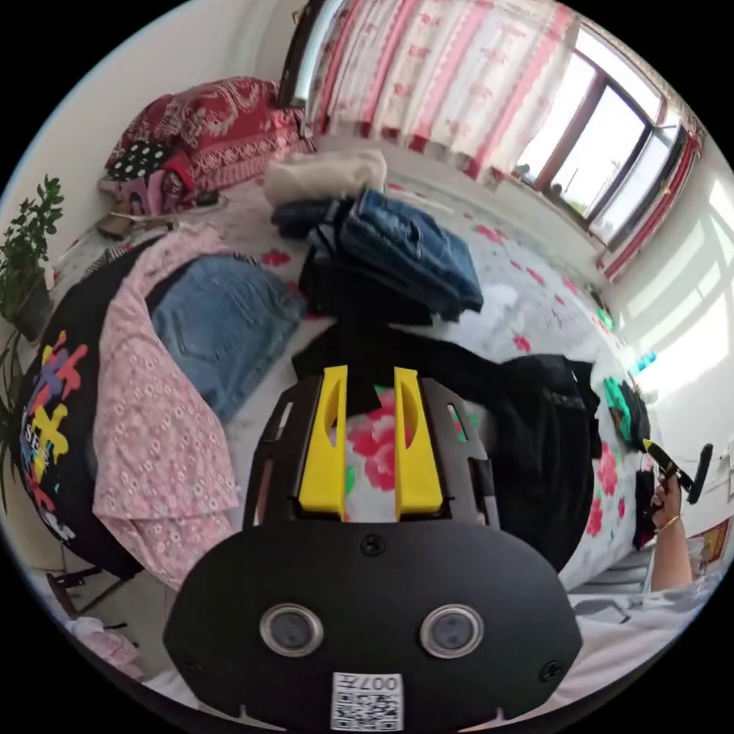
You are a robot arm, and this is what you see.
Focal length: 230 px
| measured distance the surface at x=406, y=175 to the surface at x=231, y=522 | 75.4 in. |
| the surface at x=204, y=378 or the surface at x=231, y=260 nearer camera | The surface at x=204, y=378. |
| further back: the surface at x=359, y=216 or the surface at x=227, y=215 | The surface at x=227, y=215. |
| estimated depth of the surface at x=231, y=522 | 10.4 in. |
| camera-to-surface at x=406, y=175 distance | 48.8 in. |
